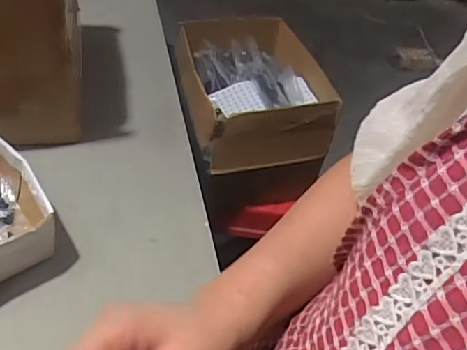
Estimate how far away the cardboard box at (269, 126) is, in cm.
105.8
